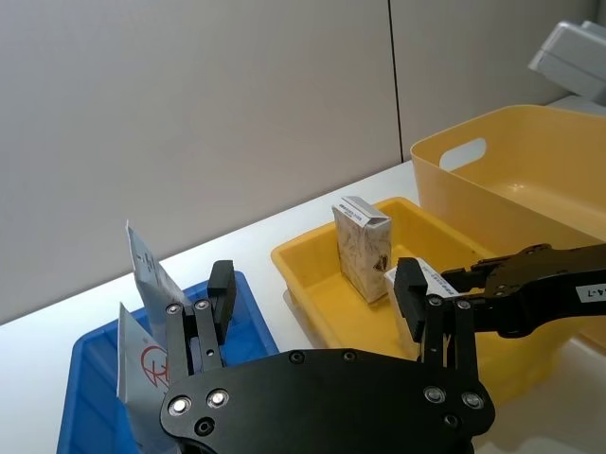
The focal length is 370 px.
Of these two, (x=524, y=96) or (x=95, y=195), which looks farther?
(x=524, y=96)

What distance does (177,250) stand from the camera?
605 mm

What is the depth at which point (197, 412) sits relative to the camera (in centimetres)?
10.5

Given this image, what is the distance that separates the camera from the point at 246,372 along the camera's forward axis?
116 millimetres

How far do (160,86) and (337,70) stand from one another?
0.885 feet

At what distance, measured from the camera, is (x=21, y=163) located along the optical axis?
45.3 cm

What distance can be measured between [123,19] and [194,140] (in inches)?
6.57

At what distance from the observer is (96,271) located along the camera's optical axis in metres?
0.56

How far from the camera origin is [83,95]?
45.2 centimetres

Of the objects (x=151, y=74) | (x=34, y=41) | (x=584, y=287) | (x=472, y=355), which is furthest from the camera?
(x=151, y=74)

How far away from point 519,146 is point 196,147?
469 millimetres

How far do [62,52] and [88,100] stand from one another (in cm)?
5.6

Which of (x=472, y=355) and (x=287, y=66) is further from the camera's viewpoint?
(x=287, y=66)

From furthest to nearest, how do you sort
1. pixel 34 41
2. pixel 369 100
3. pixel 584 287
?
1. pixel 369 100
2. pixel 34 41
3. pixel 584 287

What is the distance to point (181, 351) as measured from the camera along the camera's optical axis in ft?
0.45

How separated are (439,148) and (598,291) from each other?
1.131 ft

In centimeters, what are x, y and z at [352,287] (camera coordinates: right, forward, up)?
(6.2, 45.3, -7.1)

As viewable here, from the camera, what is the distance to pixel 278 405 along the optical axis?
105 mm

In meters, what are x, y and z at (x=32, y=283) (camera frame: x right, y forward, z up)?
(-0.382, 0.524, -0.078)

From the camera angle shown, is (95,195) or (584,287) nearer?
(584,287)

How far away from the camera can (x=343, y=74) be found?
0.59 meters

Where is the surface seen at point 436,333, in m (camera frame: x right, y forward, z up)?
(0.051, 0.141, -0.040)

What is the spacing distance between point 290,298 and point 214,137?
0.26 m
